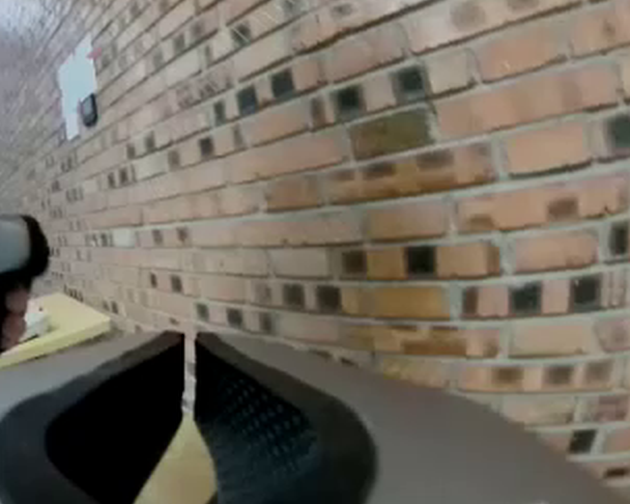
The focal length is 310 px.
Depth to the spot at 262,303, please.
[a] 62.3 centimeters [b] 107.1 centimeters

[a]

What's the depth to the spot at 295,314?
[a] 59.6 centimeters [b] 40.9 centimeters [c] 28.1 centimeters [d] 19.3 centimeters

[a]

The spot at 405,96 is how far from the camera?
[a] 79.2 centimeters [b] 41.7 centimeters [c] 22.0 centimeters

[b]

What distance is the spot at 189,9 from the camera at?
[a] 49.2 centimeters [b] 22.4 centimeters [c] 33.2 centimeters

[a]

I need to know which is nearer the camera, the spot at 102,73 or the spot at 405,233.
[a] the spot at 102,73 [b] the spot at 405,233

[b]

